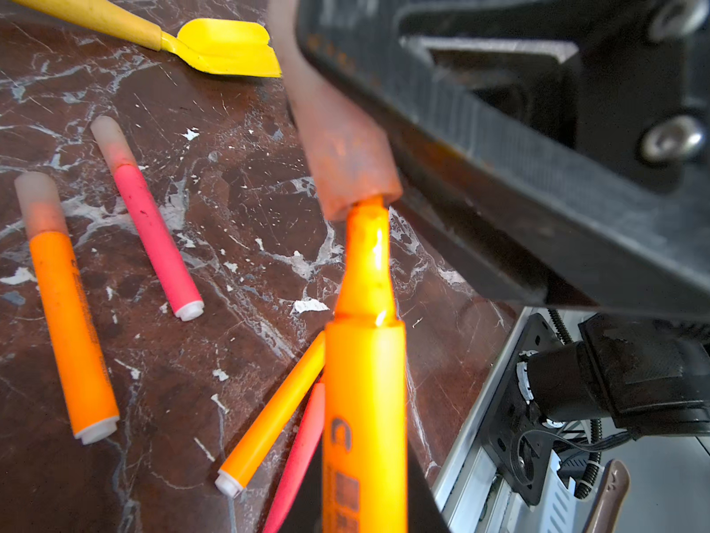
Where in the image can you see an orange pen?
(364, 369)

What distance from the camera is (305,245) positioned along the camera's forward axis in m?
0.25

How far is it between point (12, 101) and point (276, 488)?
0.27 meters

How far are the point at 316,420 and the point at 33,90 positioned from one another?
0.26m

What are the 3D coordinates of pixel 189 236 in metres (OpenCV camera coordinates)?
(-0.111, -0.019, 0.206)

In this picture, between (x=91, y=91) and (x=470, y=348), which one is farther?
(x=470, y=348)

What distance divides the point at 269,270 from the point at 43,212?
121 millimetres

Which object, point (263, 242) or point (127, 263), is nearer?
point (127, 263)

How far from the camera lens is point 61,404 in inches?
5.63

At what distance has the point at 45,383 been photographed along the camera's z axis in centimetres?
14.3

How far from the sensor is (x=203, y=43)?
0.28m

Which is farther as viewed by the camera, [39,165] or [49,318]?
[39,165]

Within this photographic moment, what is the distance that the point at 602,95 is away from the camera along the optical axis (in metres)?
0.06

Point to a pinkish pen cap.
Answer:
[342, 152]

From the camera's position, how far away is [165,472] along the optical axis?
0.493 ft

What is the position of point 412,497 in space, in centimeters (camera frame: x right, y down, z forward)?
(1.3, 4.9, 6.8)

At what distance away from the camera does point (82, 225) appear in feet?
0.58

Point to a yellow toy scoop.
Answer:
(217, 44)

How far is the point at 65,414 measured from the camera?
0.14m

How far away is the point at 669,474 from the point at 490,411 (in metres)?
0.35
